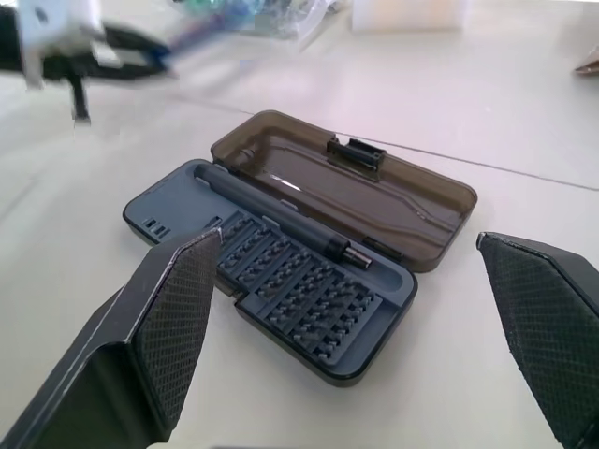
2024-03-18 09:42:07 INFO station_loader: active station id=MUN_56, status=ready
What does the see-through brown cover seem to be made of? It seems to be made of plastic.
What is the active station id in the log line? The active station id is MUN_56.
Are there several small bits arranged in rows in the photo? Yes, there are rows of small dark bits in the case.
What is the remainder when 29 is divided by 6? The remainder is 5.
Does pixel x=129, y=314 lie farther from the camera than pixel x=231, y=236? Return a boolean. false
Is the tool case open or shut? The tool case is open.
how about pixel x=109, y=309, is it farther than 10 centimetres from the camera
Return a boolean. false
